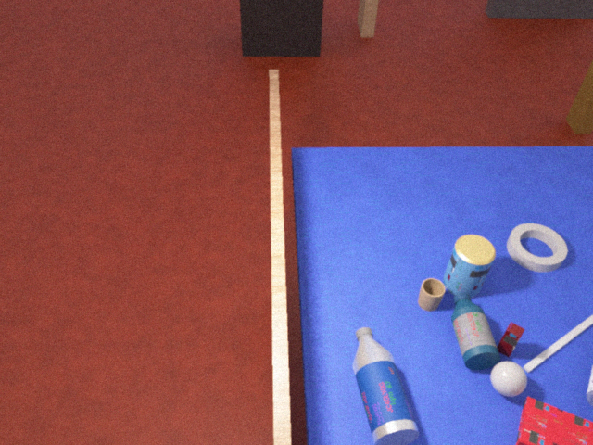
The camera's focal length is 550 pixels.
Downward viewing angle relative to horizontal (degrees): 46
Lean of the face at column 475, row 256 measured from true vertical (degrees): 89
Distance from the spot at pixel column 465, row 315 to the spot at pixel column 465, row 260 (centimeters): 10.0
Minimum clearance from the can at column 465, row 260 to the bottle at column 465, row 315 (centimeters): 1.6
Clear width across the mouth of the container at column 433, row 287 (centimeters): 3.8
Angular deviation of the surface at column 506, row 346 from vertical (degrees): 0
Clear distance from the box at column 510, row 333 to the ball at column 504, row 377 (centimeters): 3.2
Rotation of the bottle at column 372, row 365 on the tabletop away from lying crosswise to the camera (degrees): 79
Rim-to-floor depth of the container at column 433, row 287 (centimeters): 4.2
